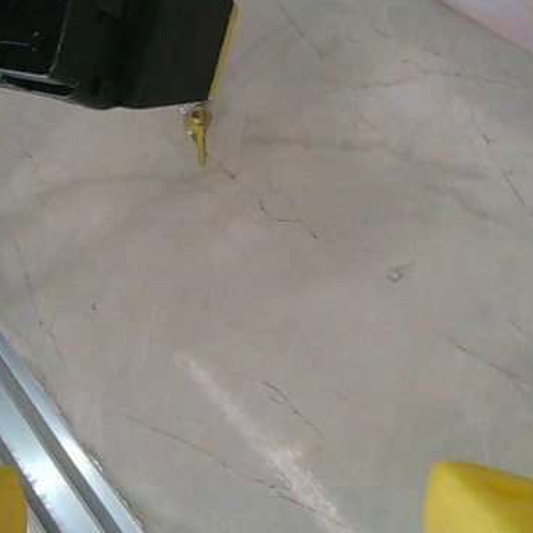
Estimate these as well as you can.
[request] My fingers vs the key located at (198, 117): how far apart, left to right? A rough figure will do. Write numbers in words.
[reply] left by one centimetre
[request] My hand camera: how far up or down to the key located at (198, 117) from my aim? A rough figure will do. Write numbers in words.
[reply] up by two centimetres
